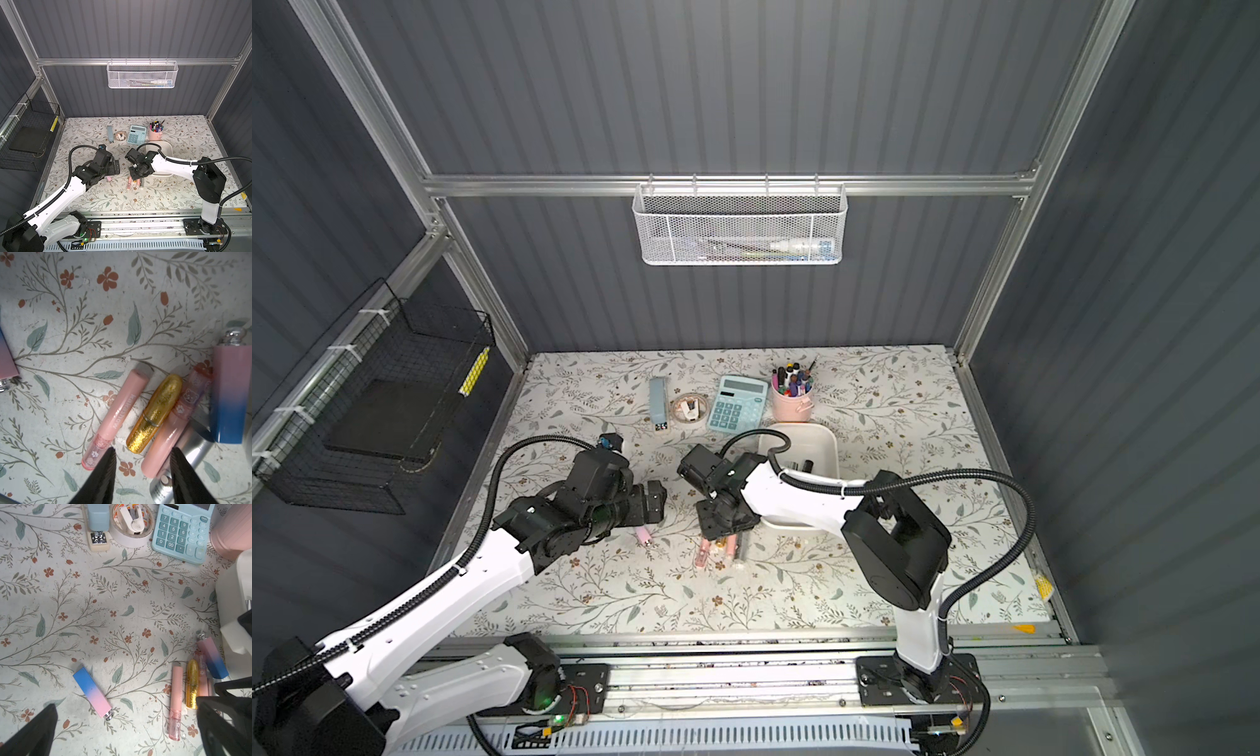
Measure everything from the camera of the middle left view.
Q1. Quick question, how long is the lipstick at pixel [154, 413]? No need to be exact.
A1. 8 cm

Q2. In the real world, how wide is the lipstick at pixel [154, 413]? No need to be exact.
A2. 2 cm

Q3. What's the depth of the lipstick at pixel [154, 413] in this frame? No need to be exact.
A3. 12 cm

Q4. What's the distance from my viewpoint to the pink tube at pixel [122, 408]? No need to be exact.
A4. 12 cm

